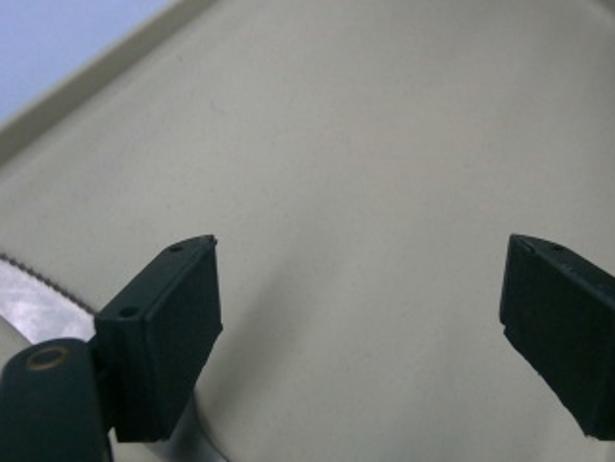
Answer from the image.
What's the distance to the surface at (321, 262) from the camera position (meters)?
That's 0.169m.
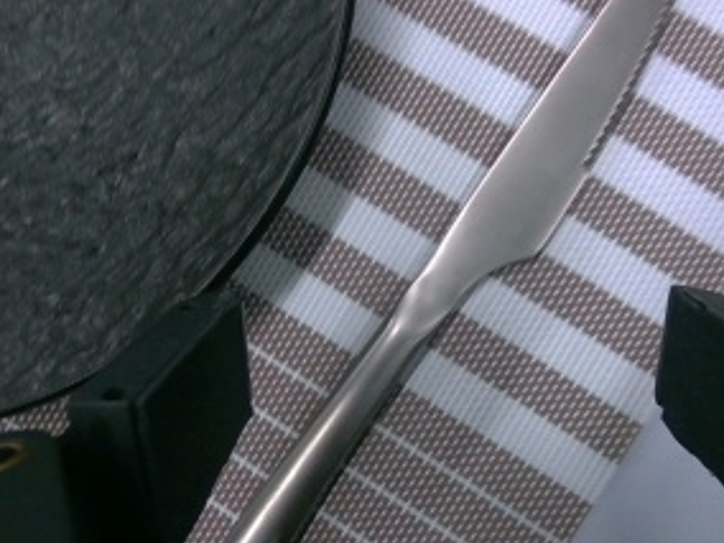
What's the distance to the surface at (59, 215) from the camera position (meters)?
That's 0.149m.
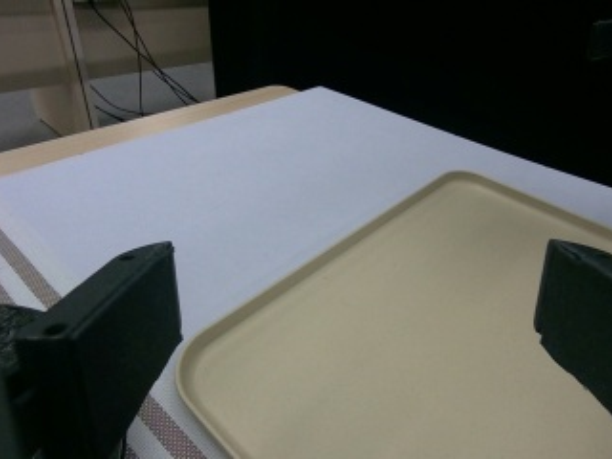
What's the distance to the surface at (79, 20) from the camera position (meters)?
That's 1.042m.
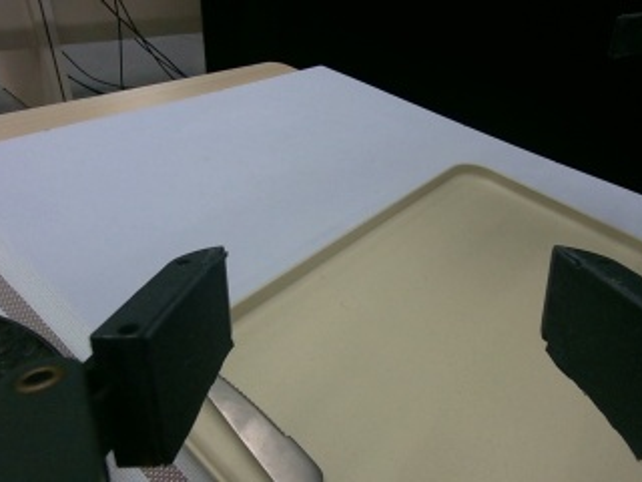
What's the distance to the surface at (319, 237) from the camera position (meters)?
That's 0.360m.
